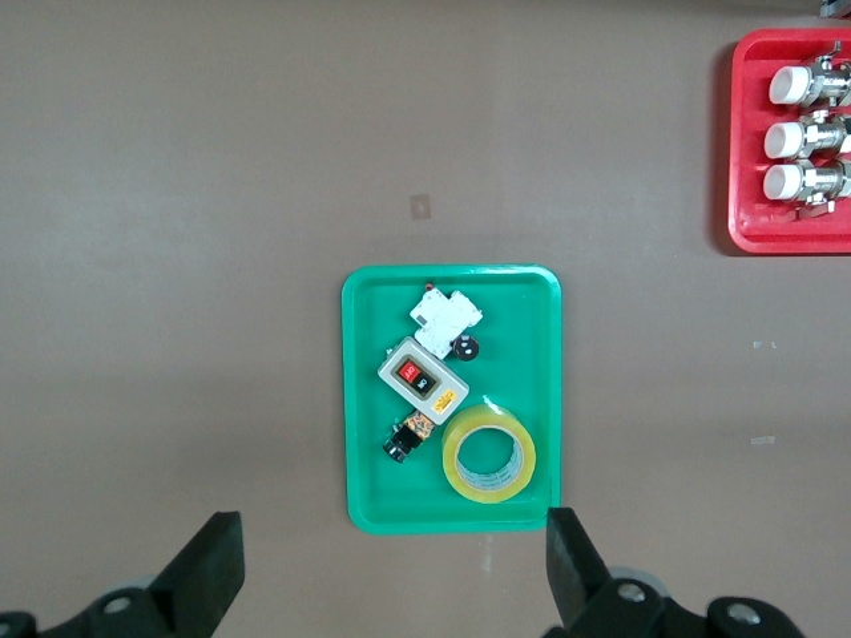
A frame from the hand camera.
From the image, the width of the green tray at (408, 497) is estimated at 0.262 m.
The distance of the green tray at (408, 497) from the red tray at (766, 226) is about 0.571 m.
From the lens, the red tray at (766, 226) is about 0.647 m away.
